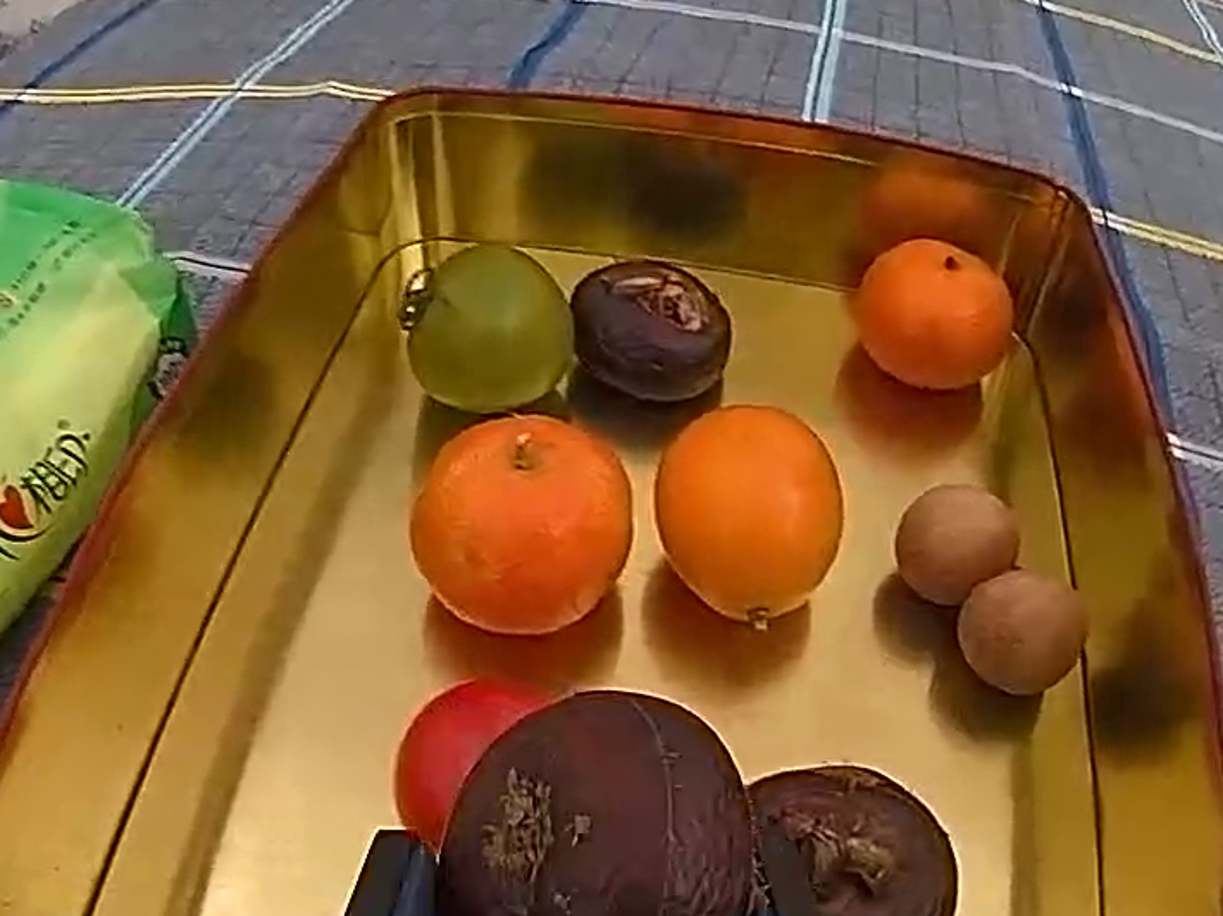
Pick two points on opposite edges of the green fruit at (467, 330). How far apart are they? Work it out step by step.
Actual size ~ 3.6 cm
Endpoints: (408, 339), (570, 316)
Size in the image = sqrt((570 - 408)**2 + (339 - 316)**2) = 164 px
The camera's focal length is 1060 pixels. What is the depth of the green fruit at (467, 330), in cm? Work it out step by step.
Distance = focal length * actual size / size in the image = 1060 * 3.6 / 164 = 23.3 cm
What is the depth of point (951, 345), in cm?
23.3
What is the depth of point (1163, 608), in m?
0.17
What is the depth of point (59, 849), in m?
0.15
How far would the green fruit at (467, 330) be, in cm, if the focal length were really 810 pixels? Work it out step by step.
Distance = focal length * actual size / size in the image = 810 * 3.6 / 164 = 17.8 cm
